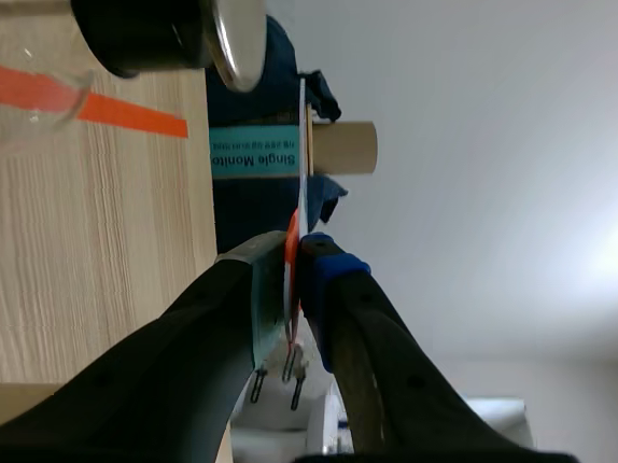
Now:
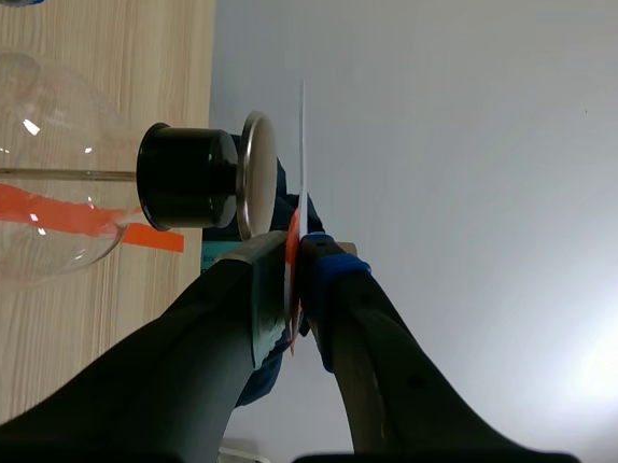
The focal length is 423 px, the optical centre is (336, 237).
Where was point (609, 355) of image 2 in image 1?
out of view
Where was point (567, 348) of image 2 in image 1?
[593, 232]
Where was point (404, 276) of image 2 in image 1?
[425, 163]
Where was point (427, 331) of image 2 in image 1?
[449, 218]
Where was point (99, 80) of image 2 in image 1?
out of view
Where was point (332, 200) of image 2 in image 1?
[347, 83]
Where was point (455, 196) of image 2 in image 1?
[484, 71]
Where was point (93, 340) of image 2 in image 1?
[99, 232]
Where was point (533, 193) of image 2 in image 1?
[572, 64]
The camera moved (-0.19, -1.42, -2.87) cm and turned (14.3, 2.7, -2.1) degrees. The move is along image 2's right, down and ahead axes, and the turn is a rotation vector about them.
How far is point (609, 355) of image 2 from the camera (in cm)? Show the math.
In image 1: out of view, so can't triangulate
Depth ≈ 141.0 cm
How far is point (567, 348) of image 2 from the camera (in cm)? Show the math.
In image 1: (593, 232)
Lens distortion: small
Corrected for the turn = (593, 232) rotated by (-14.3, -2.7, 2.1) degrees = (572, 347)
Disparity in x = 572 - 567 = 5 px, too small to triangulate
Depth ≈ 140.5 cm
